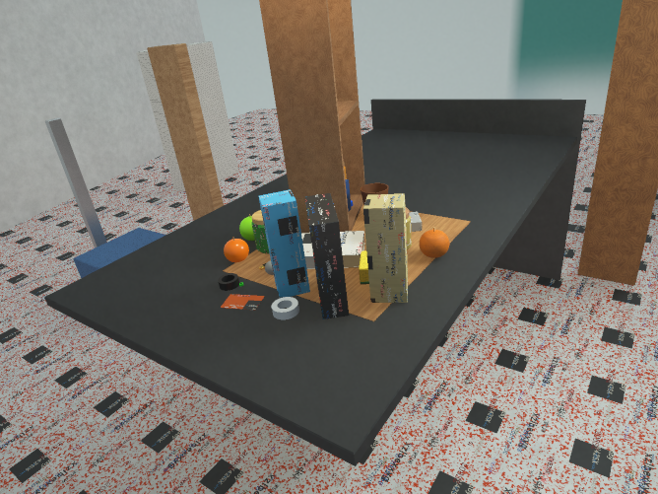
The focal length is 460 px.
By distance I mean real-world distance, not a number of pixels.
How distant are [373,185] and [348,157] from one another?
15.7 centimetres

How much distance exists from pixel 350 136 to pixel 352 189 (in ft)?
0.569

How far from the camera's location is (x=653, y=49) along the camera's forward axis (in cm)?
163.6

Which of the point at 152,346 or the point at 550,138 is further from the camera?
the point at 550,138

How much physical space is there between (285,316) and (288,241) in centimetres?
15.6

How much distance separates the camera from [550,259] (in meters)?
2.104

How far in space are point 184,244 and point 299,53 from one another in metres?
0.627

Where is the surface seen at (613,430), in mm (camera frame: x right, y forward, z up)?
(861, 1389, -555)

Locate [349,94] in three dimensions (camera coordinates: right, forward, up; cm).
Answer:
(5.9, 134.8, 44.9)

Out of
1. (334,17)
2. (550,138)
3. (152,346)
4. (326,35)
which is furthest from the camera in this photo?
(550,138)

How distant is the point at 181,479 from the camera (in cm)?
139.7

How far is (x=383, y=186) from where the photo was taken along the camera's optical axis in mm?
1331

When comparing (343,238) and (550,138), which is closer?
(343,238)

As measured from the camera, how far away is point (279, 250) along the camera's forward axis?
3.161 feet

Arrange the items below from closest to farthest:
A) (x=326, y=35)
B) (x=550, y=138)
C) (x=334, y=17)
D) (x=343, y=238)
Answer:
(x=326, y=35) → (x=343, y=238) → (x=334, y=17) → (x=550, y=138)

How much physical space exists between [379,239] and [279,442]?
0.917 m

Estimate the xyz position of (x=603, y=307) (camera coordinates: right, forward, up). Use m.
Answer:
(1.143, 1.914, -0.250)

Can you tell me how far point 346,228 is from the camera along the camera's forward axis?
1.246 metres

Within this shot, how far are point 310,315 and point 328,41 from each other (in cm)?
61.0

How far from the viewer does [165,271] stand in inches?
47.00

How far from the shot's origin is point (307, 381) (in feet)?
2.558

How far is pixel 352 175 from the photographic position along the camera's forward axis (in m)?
1.464

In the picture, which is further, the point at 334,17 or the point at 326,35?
the point at 334,17
